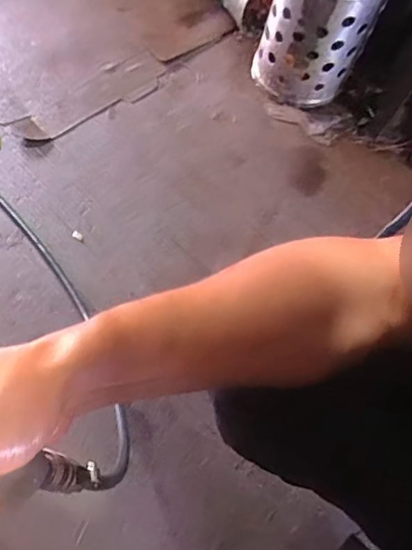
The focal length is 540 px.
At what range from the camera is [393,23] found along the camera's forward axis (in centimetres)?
94.7

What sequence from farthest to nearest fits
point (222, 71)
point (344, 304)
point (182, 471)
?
point (222, 71), point (182, 471), point (344, 304)

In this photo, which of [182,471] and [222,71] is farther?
[222,71]

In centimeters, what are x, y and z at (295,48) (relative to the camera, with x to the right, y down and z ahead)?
(12.9, -34.7, 93.5)

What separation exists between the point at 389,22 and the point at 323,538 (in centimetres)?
77.2

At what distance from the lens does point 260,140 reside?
0.99m

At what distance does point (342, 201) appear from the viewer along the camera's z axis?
0.98 meters

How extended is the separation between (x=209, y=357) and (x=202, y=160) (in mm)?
681

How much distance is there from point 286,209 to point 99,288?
0.34m

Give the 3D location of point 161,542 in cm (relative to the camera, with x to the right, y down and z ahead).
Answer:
(-6.2, 37.2, 72.3)

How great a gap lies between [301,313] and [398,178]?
2.353 ft

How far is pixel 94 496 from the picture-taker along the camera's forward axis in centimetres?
71.9

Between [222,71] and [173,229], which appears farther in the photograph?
[222,71]

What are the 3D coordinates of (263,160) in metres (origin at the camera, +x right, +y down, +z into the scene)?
(0.088, -0.186, 0.978)

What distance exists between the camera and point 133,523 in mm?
723

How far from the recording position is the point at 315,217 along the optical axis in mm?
973

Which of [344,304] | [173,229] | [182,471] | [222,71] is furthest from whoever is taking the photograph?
[222,71]

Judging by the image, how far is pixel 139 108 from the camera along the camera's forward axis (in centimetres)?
98.6

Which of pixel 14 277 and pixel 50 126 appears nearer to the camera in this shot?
pixel 14 277

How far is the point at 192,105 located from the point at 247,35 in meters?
0.17

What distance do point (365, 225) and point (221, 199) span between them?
0.24 meters

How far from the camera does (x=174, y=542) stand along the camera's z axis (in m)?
0.73

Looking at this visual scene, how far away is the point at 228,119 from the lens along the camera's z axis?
990 millimetres
